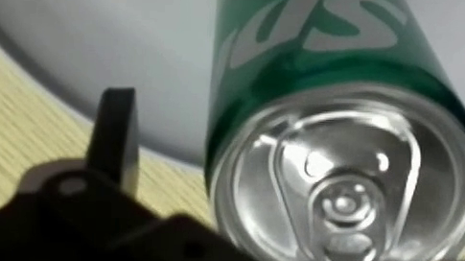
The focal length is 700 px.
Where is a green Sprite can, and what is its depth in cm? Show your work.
Pixel: (343, 159)
Edges: (211, 106), (452, 89)
Size in the image = √((452 − 211)² + (106 − 89)²) = 242 px
Real size ≈ 4.8 cm
Distance = focal length × real size ÷ size in the image = 700 × 4.8 ÷ 242 = 13.9 cm
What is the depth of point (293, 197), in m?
0.14
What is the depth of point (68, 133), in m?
0.26
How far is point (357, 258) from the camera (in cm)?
14.3
